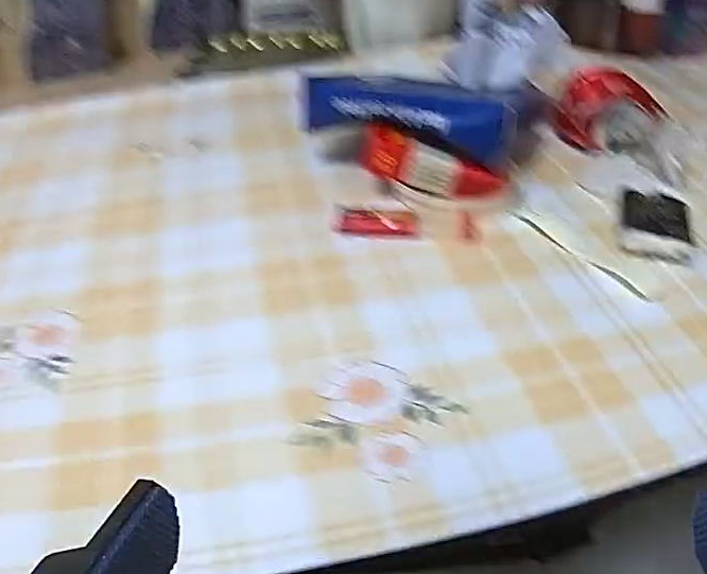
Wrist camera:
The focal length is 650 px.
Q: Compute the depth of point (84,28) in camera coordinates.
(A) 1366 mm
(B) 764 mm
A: (B)
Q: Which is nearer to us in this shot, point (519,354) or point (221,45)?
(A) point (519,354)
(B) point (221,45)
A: (A)
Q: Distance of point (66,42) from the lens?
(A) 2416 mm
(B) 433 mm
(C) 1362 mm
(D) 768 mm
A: (D)
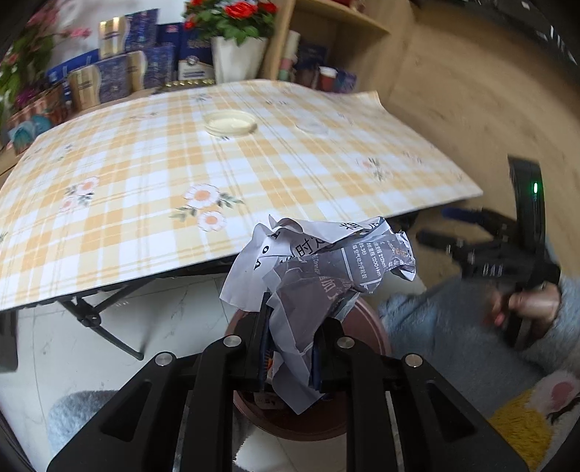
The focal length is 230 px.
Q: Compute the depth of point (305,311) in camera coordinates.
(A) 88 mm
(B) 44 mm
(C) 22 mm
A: (A)
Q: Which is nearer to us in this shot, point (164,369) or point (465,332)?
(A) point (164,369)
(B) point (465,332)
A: (A)
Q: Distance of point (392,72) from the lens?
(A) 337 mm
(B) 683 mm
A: (B)
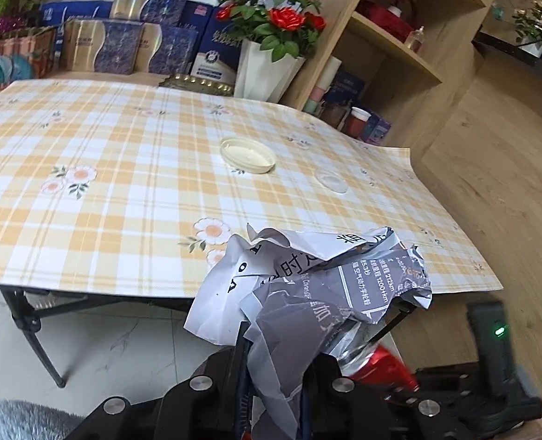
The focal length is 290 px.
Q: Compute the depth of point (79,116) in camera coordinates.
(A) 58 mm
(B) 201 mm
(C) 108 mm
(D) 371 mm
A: (D)
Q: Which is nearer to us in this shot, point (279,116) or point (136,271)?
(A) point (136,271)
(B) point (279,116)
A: (A)
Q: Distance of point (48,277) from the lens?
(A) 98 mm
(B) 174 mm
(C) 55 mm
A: (B)
